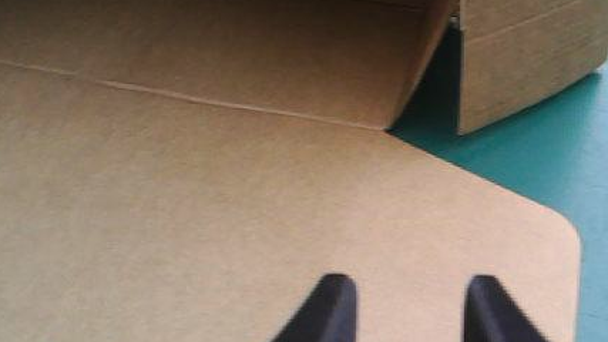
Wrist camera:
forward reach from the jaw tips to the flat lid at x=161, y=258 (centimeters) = 15
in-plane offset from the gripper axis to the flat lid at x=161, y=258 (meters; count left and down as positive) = [0.10, 0.08]
